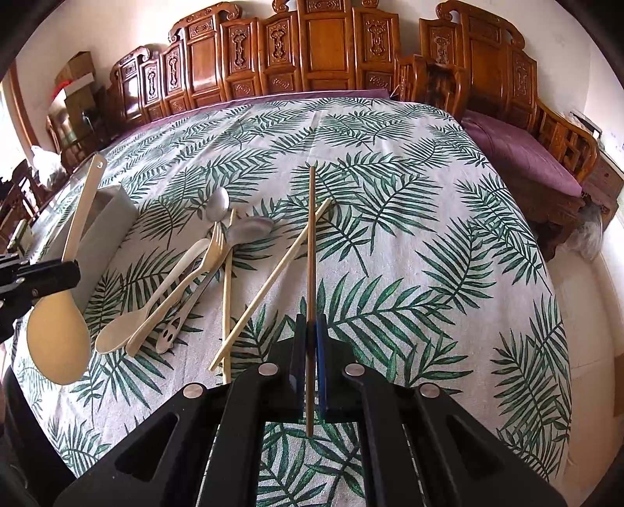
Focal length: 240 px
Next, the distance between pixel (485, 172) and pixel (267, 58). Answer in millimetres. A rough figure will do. 1200 mm
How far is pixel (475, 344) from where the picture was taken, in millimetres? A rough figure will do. 143 mm
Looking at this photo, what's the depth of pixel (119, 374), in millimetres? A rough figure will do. 146 mm
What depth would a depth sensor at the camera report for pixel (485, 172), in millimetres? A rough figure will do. 277 mm
